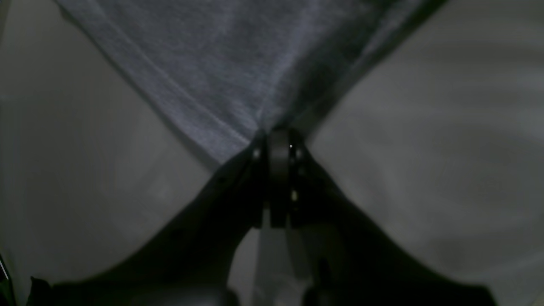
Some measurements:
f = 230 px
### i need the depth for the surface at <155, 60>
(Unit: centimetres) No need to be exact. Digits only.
14

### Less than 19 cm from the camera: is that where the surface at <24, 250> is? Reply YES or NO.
NO.

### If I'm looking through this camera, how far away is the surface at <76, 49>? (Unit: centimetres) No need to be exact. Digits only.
15

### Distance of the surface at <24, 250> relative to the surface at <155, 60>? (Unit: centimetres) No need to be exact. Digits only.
29

